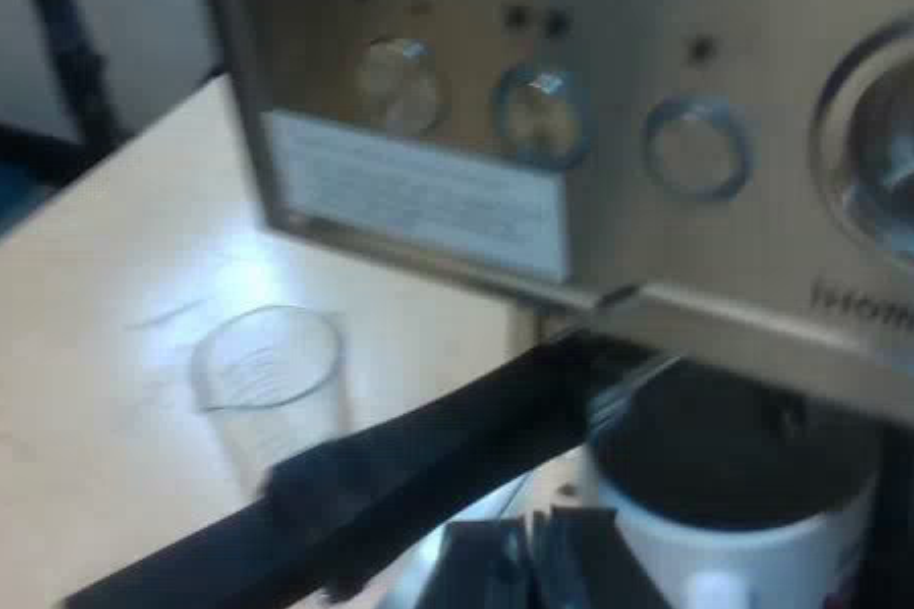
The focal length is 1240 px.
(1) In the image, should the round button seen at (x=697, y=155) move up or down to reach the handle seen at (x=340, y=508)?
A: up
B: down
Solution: B
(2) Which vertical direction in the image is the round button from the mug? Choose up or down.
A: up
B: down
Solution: A
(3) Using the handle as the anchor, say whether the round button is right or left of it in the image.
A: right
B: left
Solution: A
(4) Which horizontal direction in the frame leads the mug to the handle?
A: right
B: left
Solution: B
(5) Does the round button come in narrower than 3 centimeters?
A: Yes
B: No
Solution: A
